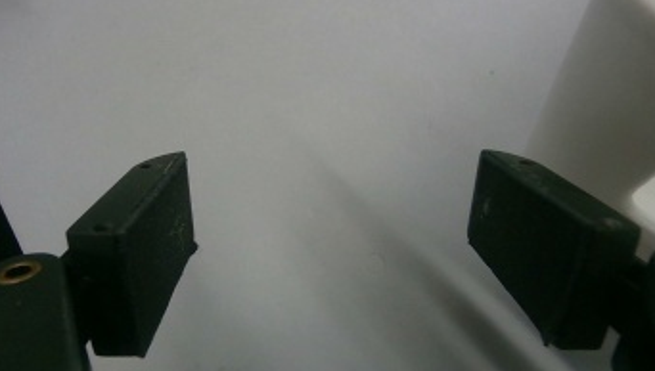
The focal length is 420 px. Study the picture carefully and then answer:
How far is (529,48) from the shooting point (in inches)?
6.61

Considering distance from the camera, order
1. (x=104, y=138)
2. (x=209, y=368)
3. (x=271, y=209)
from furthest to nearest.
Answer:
(x=104, y=138) > (x=271, y=209) > (x=209, y=368)

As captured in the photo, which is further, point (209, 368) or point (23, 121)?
point (23, 121)

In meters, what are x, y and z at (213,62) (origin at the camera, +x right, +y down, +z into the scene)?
(-0.053, -0.057, 0.190)

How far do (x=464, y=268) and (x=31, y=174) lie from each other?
7.17 inches

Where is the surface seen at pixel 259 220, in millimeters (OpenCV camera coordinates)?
(-25, 13, 151)

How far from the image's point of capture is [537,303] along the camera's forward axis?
8.4 centimetres

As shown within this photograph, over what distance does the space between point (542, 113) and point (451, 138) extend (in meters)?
0.03

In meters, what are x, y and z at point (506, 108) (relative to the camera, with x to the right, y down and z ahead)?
(0.066, -0.029, 0.158)

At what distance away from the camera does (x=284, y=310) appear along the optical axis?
136 mm

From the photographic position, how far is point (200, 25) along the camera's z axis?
0.664 ft

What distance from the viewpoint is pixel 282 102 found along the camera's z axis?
17.4 cm

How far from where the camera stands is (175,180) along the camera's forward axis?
0.295 feet

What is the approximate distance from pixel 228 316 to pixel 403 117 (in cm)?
9.7

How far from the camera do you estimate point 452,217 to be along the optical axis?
14.2 centimetres

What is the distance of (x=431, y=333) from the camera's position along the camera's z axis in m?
0.13

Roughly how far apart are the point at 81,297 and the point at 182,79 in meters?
0.14

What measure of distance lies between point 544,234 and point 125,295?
78 mm

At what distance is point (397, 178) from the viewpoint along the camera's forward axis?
0.15 meters

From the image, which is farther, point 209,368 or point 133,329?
point 209,368

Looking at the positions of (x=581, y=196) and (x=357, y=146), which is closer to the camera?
(x=581, y=196)

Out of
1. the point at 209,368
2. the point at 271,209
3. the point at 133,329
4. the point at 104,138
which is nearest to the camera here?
the point at 133,329

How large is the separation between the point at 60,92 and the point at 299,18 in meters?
0.12
